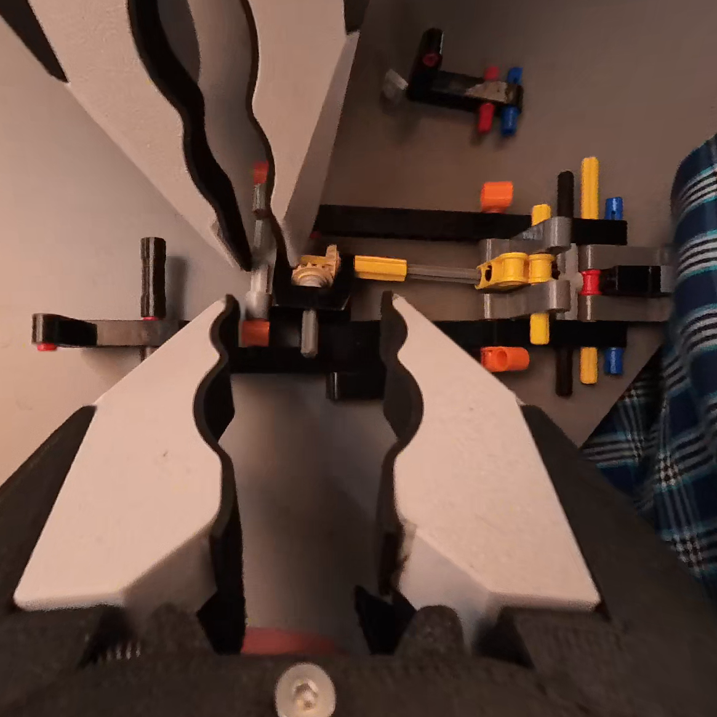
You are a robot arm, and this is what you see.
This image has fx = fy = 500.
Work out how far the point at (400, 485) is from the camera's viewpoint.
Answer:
0.078 m
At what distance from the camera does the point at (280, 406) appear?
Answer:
0.155 m
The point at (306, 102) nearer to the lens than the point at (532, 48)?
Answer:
yes
